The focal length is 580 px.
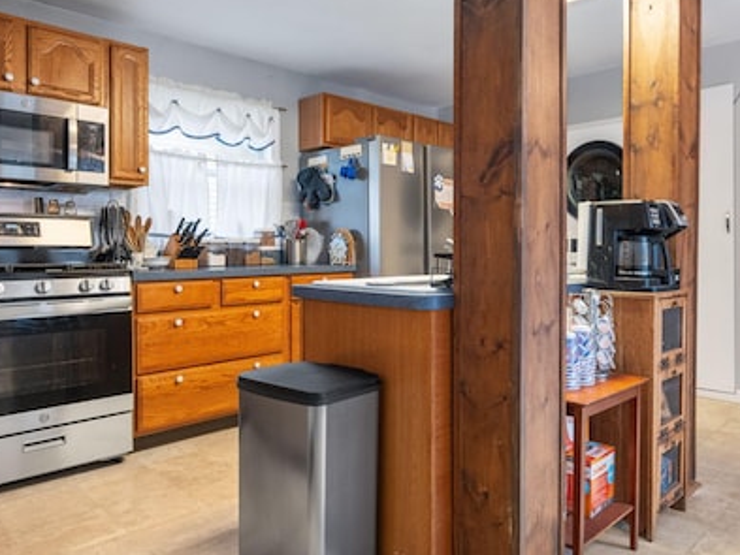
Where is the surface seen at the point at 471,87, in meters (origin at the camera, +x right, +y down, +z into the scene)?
(0.28, -0.52, 1.55)

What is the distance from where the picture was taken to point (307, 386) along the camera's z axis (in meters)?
1.59

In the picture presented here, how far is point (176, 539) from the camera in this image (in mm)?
2157

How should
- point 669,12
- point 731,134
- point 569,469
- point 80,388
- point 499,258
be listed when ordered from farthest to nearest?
1. point 731,134
2. point 80,388
3. point 669,12
4. point 569,469
5. point 499,258

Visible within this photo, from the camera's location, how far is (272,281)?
11.6 ft

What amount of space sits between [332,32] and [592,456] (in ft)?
9.44

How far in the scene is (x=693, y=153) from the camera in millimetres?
2325

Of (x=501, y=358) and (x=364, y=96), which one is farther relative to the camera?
(x=364, y=96)

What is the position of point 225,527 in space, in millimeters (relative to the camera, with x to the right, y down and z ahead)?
(-517, 901, 2222)

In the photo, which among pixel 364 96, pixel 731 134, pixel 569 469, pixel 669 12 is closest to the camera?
pixel 569 469

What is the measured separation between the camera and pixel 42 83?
297 centimetres

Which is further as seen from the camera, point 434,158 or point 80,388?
point 434,158

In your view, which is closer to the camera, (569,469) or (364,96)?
(569,469)

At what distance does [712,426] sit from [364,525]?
2478 mm

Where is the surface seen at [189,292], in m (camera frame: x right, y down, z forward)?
(-0.95, 0.07, 3.17)

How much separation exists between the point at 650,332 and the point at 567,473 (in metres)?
0.59

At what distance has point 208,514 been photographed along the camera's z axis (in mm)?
2340

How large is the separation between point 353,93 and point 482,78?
11.5ft

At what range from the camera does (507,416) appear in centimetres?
151

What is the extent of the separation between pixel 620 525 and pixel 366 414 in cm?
116

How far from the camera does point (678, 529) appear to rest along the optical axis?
6.85 ft

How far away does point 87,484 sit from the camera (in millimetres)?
2706

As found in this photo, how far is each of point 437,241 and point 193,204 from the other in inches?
68.6
